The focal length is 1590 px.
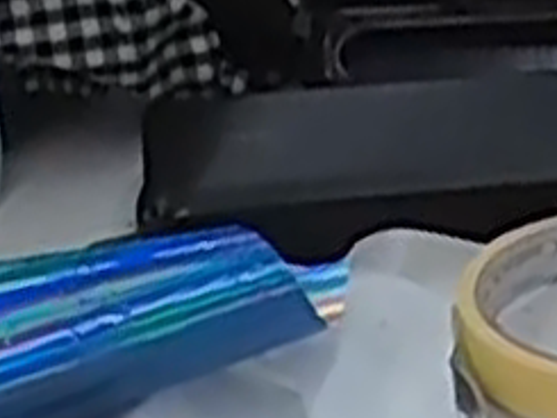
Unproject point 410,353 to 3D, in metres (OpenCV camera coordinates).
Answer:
(0.032, 0.035, 0.391)

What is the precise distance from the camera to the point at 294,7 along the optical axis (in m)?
0.54

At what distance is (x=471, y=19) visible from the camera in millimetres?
546

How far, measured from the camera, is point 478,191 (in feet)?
1.45

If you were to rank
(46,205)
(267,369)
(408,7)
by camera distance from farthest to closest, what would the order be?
(408,7) → (46,205) → (267,369)

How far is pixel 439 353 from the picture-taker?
0.39 m

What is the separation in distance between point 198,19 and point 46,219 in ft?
0.26

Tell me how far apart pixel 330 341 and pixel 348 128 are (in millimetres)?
95

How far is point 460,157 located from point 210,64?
0.09m

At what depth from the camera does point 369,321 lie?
403 millimetres

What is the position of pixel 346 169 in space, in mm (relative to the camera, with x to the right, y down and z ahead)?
(20, -11, 457)

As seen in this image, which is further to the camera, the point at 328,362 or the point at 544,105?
the point at 544,105

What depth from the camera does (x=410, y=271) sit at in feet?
1.40

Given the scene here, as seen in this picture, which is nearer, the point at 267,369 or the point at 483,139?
the point at 267,369

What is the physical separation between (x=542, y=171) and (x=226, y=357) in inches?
4.71

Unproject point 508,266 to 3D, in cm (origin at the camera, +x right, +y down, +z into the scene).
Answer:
(6.0, 1.5, 42.0)

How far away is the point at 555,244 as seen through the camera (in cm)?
43.6

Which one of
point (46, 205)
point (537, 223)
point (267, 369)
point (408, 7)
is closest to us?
point (267, 369)

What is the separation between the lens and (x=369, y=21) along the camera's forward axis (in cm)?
54.7

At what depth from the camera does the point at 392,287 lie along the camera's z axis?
1.355ft

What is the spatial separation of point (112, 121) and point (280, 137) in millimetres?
60

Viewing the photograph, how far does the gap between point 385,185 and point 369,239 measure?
0.02 meters
